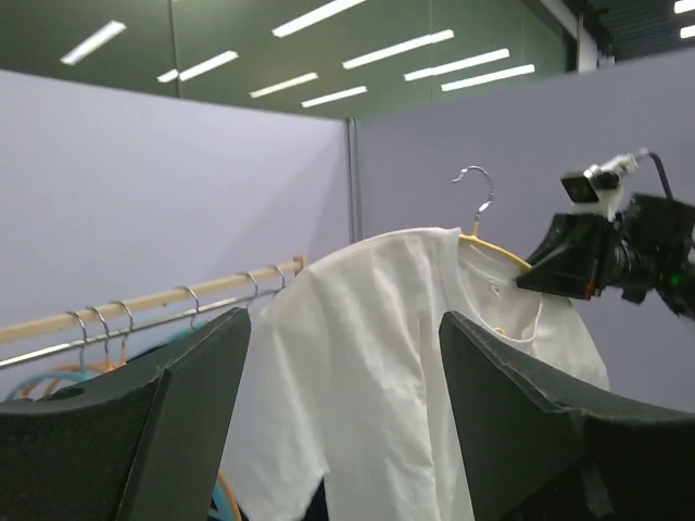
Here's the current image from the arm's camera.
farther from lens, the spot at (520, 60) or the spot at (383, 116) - The spot at (520, 60).
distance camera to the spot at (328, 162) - 45.9 inches.
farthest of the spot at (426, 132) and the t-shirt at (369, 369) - The spot at (426, 132).
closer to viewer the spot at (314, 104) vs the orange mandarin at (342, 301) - No orange mandarin in this image.
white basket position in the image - Not in frame.
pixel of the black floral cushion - Not in the image.
